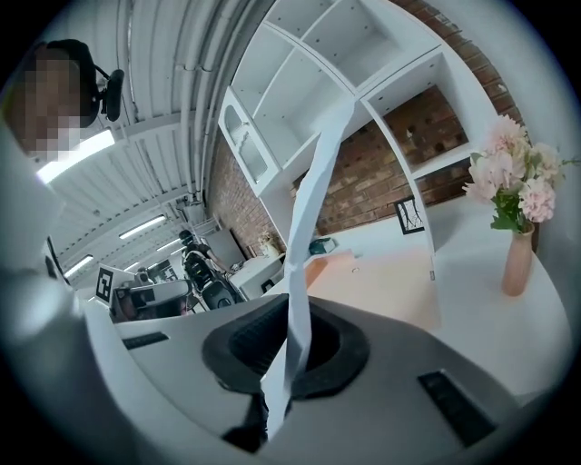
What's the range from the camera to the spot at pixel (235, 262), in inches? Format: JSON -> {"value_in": 101.2}
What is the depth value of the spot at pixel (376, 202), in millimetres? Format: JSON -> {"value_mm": 651}
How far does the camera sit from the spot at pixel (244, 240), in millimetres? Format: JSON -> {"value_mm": 2404}
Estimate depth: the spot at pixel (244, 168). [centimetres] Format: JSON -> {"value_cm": 78.1}
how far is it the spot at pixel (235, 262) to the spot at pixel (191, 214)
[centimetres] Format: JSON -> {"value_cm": 232.2}
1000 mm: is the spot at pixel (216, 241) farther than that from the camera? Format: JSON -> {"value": true}
